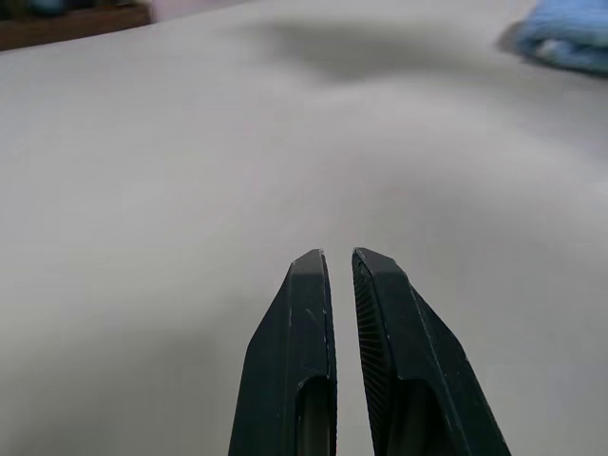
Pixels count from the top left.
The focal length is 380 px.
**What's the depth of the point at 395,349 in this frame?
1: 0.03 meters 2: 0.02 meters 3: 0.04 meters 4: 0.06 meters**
4: 0.06 meters

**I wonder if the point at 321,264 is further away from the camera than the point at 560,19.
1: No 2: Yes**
1: No

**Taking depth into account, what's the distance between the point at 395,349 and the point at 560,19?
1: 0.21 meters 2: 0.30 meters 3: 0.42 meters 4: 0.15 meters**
3: 0.42 meters

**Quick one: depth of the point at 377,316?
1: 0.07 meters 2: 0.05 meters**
1: 0.07 meters

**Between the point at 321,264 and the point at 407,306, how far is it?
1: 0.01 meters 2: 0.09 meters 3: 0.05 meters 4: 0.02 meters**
4: 0.02 meters

